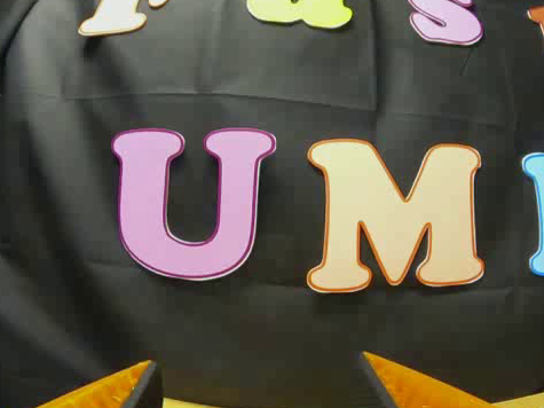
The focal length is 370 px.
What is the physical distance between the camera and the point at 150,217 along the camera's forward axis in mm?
641

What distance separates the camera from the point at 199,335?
638 millimetres

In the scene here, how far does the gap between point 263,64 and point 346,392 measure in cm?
77.4

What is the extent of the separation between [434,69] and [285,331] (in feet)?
2.25

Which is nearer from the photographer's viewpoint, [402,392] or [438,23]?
[402,392]

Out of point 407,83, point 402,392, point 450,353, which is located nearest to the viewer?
point 402,392

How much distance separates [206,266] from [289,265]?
14.6 centimetres

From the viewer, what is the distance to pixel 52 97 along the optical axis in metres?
0.69

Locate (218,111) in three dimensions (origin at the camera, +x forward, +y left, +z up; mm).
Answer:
(686, 104, 204)

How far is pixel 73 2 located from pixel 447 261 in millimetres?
1175

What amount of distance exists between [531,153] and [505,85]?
0.19 meters

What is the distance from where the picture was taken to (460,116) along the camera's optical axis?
26.48 inches

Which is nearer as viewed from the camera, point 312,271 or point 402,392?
point 402,392

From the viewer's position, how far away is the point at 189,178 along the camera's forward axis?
65.7 cm

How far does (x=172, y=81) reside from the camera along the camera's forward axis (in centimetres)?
70.6

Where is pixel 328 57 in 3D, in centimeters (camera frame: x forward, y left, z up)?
(70.7, -12.0, 34.6)

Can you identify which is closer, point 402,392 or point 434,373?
point 402,392

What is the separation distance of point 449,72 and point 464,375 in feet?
2.40

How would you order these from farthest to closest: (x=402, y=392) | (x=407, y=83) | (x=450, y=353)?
(x=407, y=83) → (x=450, y=353) → (x=402, y=392)

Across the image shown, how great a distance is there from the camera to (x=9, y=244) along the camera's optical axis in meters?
0.63

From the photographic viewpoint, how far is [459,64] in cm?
69.9

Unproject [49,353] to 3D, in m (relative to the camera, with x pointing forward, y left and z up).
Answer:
(0.613, 0.466, -0.363)

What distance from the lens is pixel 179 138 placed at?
0.66 m
